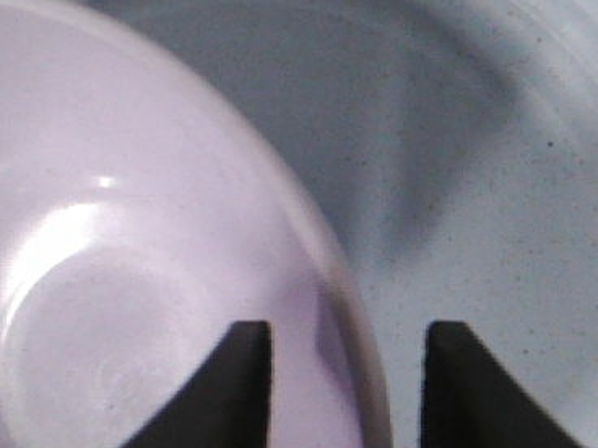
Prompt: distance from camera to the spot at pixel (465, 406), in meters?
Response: It's 0.091 meters away.

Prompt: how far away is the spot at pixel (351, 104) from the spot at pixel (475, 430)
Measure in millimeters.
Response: Roughly 76 millimeters in a straight line.

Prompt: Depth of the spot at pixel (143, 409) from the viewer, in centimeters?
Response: It's 15.5 centimeters away.

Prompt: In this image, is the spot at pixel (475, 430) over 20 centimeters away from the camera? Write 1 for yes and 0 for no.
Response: 0

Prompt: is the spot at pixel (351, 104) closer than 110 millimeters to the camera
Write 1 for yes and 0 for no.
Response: 0

